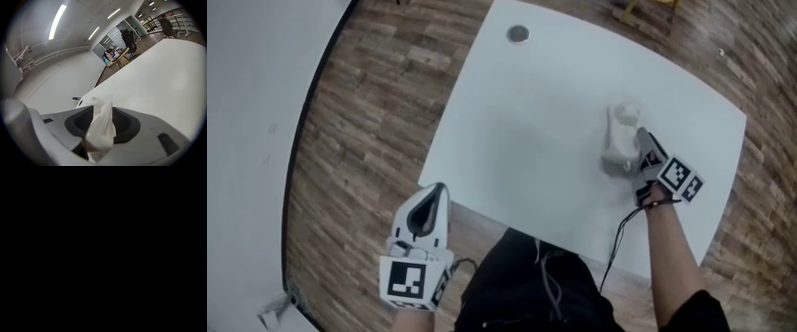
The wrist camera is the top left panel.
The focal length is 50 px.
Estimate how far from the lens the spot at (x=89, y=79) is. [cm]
299.4 centimetres
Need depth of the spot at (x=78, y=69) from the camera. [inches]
109.5 inches
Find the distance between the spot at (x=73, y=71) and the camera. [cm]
249.2 centimetres
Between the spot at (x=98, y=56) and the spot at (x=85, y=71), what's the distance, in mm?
2973 millimetres
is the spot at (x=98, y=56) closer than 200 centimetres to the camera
no
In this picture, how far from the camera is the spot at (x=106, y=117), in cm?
12.8 centimetres
